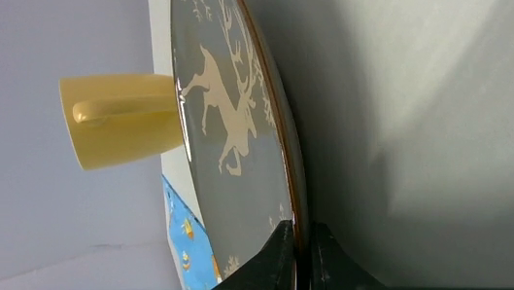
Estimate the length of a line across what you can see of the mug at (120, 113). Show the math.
Real span ≈ 7.5 cm
Edge pixels: (115, 74), (128, 161)
Apparent span = √((128 − 115)² + (161 − 74)²) = 88 px
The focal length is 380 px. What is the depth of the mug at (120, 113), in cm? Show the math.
Depth = focal length × real span ÷ apparent span = 380 × 7.5 ÷ 88 = 32.4 cm
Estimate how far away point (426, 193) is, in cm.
10.5
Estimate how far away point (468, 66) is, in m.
0.085
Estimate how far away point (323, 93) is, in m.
0.143
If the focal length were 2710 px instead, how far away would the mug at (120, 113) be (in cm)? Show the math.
Depth = focal length × real span ÷ apparent span = 2710 × 7.5 ÷ 88 = 231.0 cm
